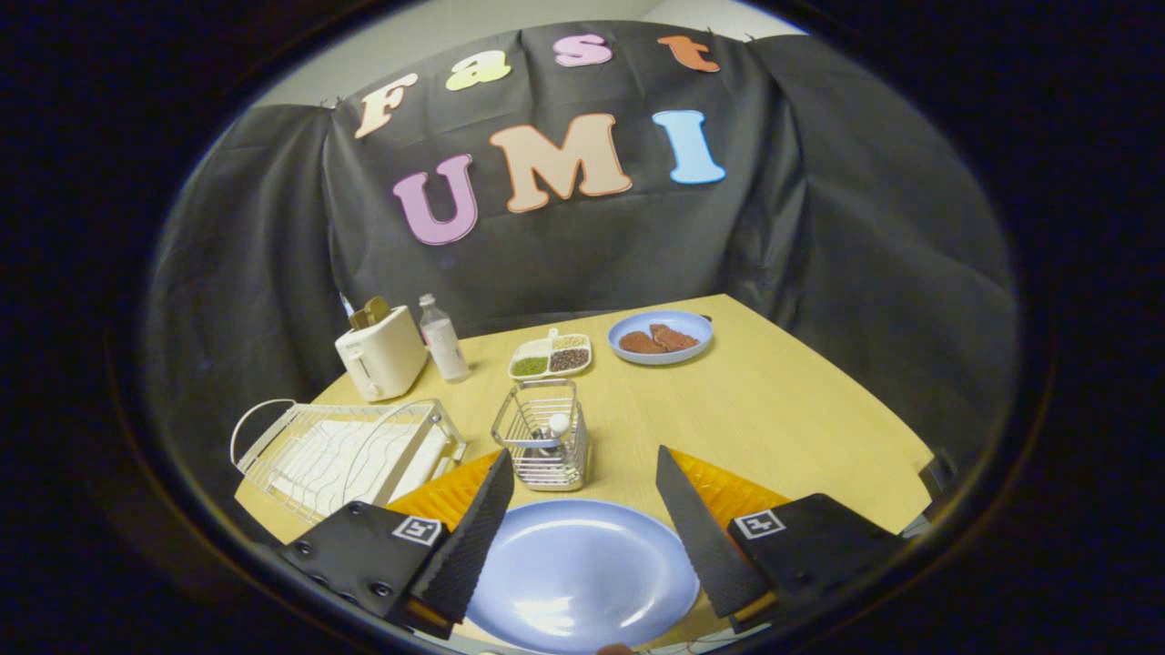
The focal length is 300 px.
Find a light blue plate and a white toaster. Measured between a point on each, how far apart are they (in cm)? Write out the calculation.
Light blue plate: pixel (685, 321), depth: about 56.5 cm
White toaster: pixel (382, 351), depth: about 49.4 cm
Difference in the image plane: about 60.6 cm
Depth difference = 56.5 - 49.4 = 7.1 cm
Distance = sqrt(difference in the image plane^2 + depth difference^2) = sqrt(60.6^2 + 7.1^2) = 61.0 cm
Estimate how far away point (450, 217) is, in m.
0.78
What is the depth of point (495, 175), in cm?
71.7
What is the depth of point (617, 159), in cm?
68.3
